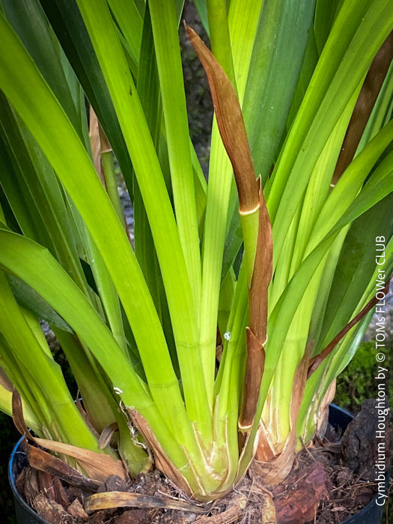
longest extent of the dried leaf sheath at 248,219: 0.19 m
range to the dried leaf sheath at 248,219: 0.38 m
